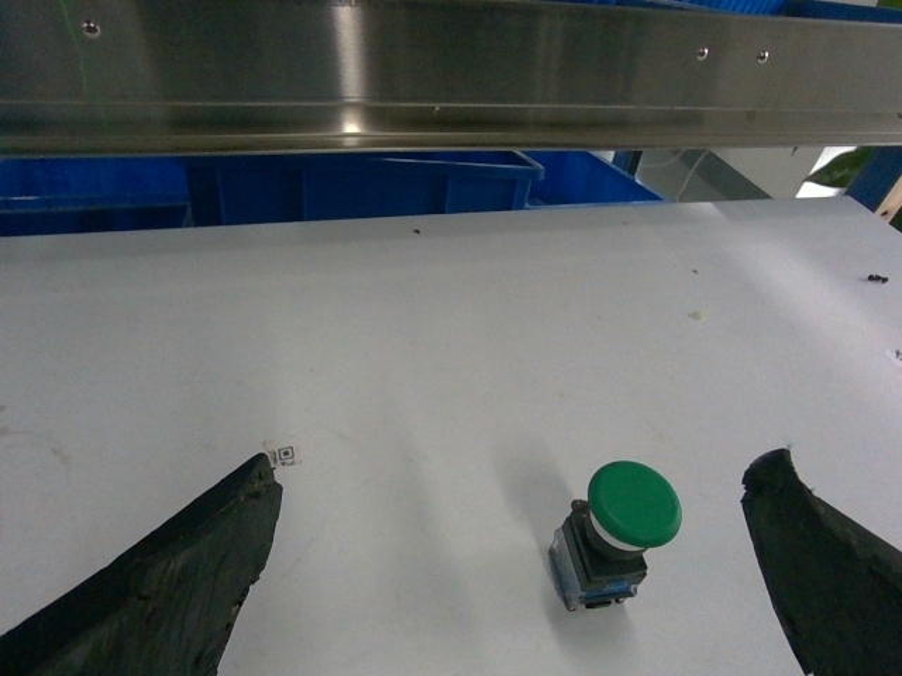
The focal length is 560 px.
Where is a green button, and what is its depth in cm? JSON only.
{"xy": [634, 503], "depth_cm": 21.6}
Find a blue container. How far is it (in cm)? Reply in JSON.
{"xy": [248, 189], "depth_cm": 67.7}
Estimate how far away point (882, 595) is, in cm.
7.0
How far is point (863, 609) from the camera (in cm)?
7.4
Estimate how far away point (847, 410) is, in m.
0.384
